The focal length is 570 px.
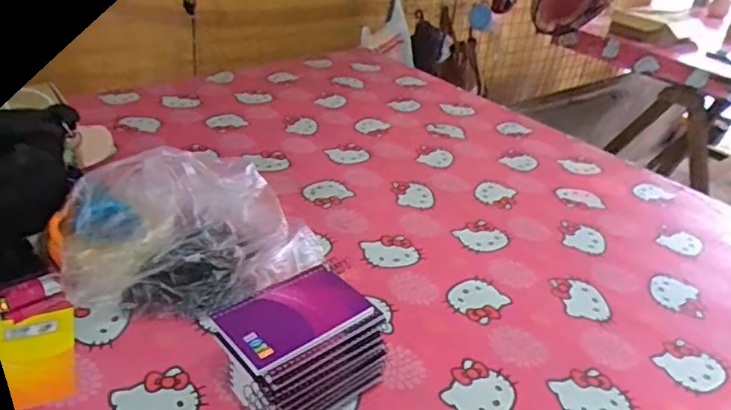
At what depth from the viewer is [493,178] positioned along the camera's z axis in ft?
3.47

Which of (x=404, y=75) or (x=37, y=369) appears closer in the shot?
(x=37, y=369)

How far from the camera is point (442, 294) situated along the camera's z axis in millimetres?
748

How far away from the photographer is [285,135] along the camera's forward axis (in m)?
1.11

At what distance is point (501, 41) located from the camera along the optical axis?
218.3 centimetres

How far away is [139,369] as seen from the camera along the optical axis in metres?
0.59

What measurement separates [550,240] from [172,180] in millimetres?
569

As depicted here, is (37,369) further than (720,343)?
No

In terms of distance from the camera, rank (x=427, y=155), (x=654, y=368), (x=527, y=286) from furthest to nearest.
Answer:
(x=427, y=155)
(x=527, y=286)
(x=654, y=368)

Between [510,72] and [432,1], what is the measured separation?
670 mm

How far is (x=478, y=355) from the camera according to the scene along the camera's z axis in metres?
0.66

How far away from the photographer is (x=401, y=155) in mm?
1099

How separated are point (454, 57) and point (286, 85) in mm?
666

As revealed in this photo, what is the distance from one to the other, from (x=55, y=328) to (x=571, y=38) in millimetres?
2051

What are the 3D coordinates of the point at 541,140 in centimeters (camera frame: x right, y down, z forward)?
(37.5, -13.8, 122.0)

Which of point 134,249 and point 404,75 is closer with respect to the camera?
point 134,249

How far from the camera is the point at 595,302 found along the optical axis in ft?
2.52

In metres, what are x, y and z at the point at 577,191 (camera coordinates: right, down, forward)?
(0.375, -0.023, 1.015)

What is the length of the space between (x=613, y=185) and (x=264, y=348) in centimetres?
83.2

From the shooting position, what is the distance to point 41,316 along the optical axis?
2.087 ft

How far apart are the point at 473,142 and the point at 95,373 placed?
2.715 feet

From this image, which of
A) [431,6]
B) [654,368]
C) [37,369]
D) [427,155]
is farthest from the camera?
[431,6]

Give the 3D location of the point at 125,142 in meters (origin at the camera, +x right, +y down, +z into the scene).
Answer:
(-0.449, -0.117, 1.071)
